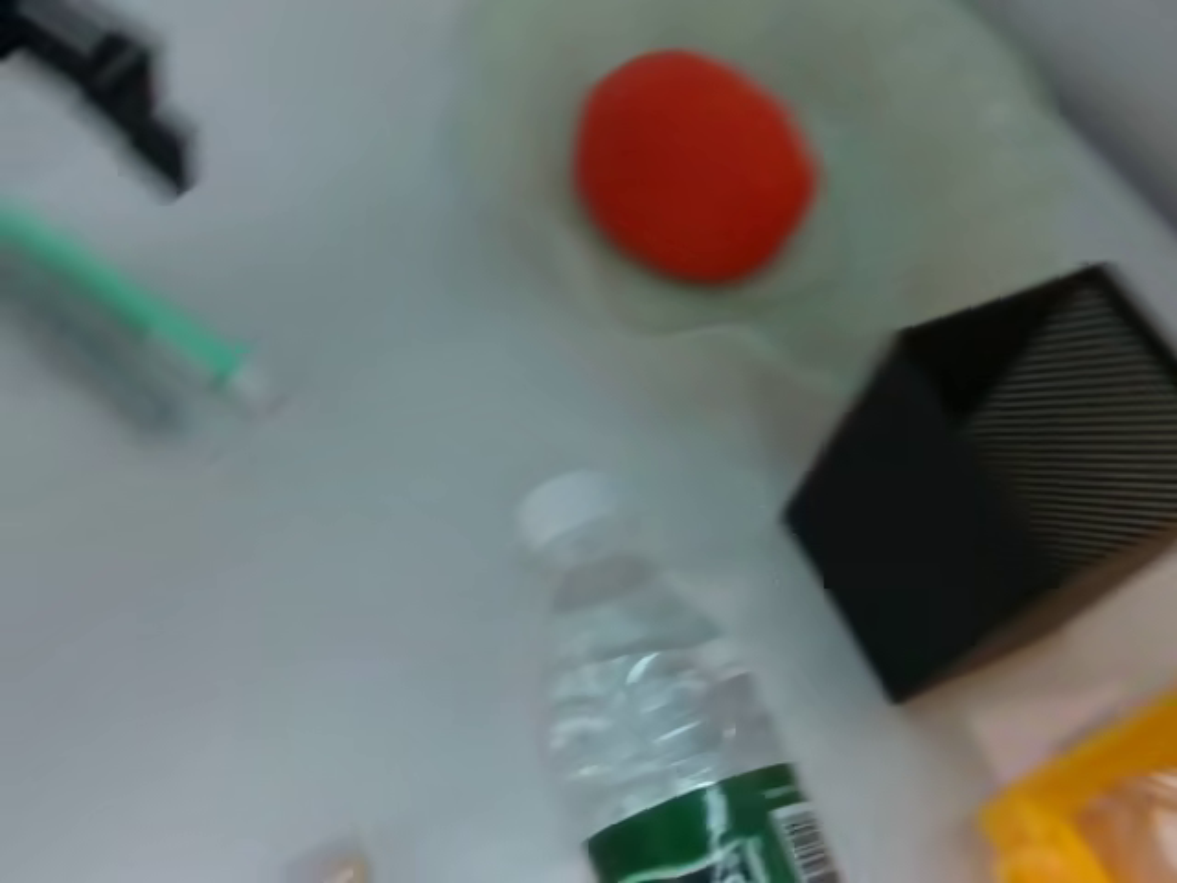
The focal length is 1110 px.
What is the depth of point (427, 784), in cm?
31.0
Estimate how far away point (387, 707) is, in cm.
31.9
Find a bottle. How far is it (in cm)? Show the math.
Location: (662, 738)
Edges: (548, 738), (738, 664)
Size in pixels = √((738 - 548)² + (738 - 664)²) = 204 px
Actual size ≈ 6.2 cm
Depth = focal length × actual size / size in pixels = 1110 × 6.2 / 204 = 33.7 cm
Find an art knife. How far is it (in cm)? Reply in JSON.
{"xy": [129, 313], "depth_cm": 36.7}
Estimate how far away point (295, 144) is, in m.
0.418
